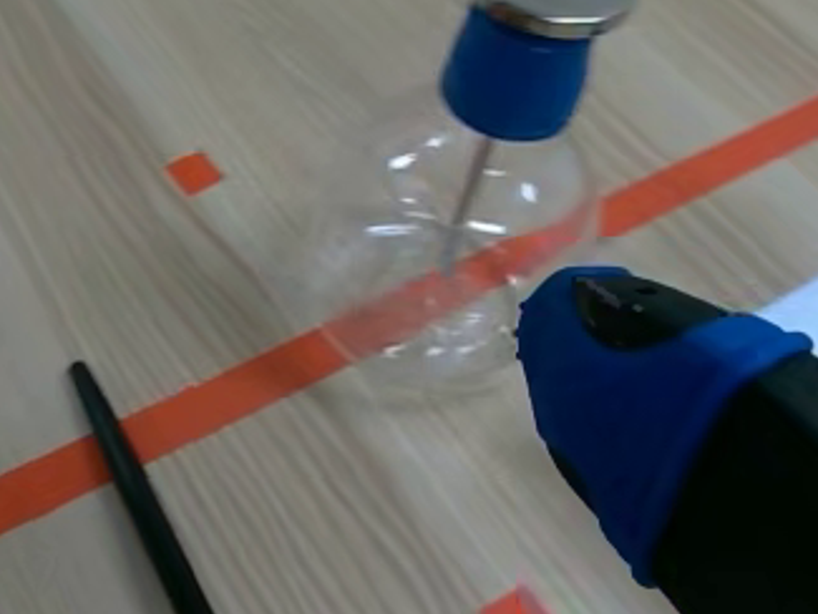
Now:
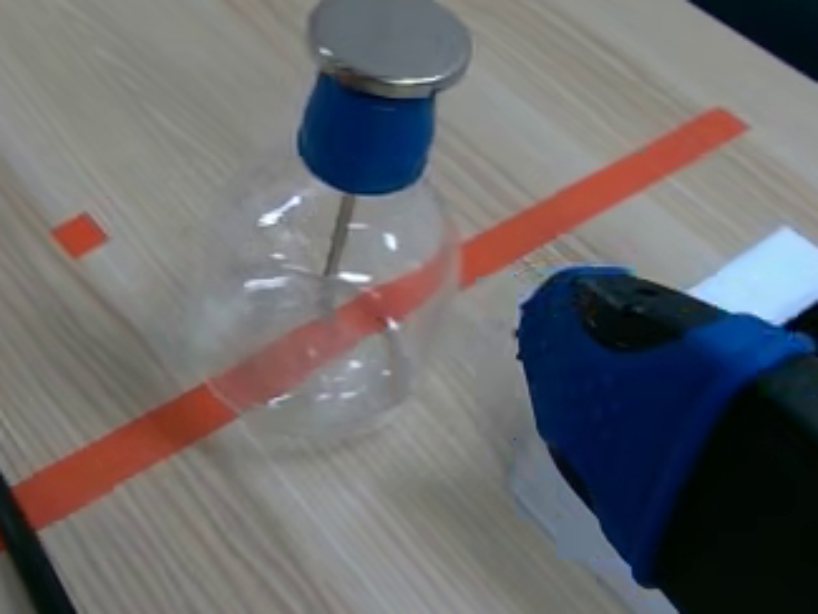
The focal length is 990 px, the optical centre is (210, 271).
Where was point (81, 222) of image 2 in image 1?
[197, 160]
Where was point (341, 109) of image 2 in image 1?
[491, 48]
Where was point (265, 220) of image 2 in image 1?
[395, 163]
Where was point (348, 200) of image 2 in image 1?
[486, 146]
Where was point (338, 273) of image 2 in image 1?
[468, 222]
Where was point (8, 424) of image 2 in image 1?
[119, 357]
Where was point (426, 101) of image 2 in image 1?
[584, 43]
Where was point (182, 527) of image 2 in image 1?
[290, 471]
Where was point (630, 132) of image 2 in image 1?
[775, 94]
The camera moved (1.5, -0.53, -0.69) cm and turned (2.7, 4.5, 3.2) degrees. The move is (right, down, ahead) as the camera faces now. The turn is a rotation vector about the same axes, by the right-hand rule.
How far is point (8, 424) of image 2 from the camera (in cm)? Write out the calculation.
Same point in image 1: (119, 357)
Lens distortion: small
Without the rotation = (119, 357) rotated by (-2.7, -4.5, -3.2) degrees = (46, 413)
Disparity in x = 46 − 8 = 38 px
Pixels from centre = 46 − 210 = -164 px
Depth = (focal length × move right − pixels from centre × move ahead) / disparity = (990 × 1.5 − (-164) × (-0.69)) / 38 = (1485 − 113.16) / 38 = 1371.84 / 38 = 36.1 cm
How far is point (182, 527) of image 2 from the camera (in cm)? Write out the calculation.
Same point in image 1: (290, 471)
Lens distortion: small
Without the rotation = (290, 471) rotated by (-2.7, -4.5, -3.2) degrees = (225, 517)
Disparity in x = 225 − 182 = 43 px
Pixels from centre = 225 − 210 = 15 px
Depth = (focal length × move right − pixels from centre × move ahead) / disparity = (990 × 1.5 − 15 × (-0.69)) / 43 = (1485 − (-10.35)) / 43 = 1495.35 / 43 = 34.8 cm
